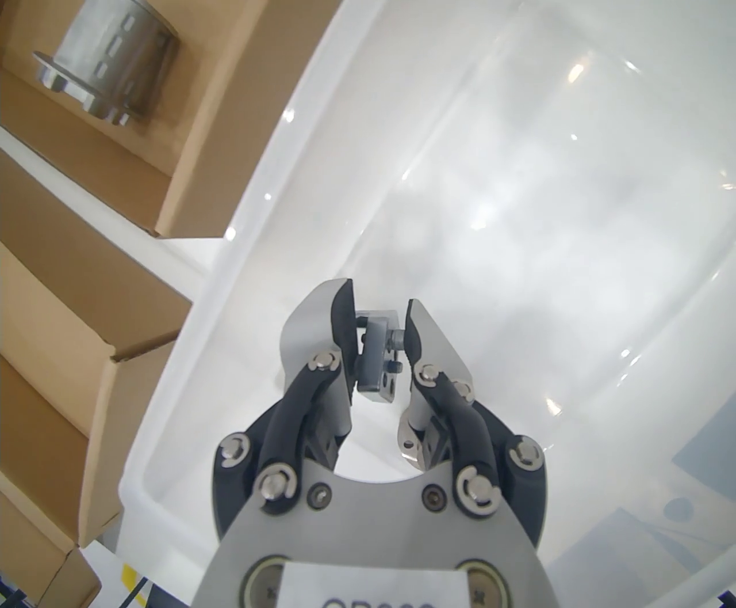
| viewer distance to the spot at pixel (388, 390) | 13 cm |
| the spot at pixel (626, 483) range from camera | 17 cm |
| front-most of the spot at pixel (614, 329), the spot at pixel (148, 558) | the spot at pixel (614, 329) |
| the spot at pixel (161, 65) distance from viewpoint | 14 cm |
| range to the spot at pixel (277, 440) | 7 cm |
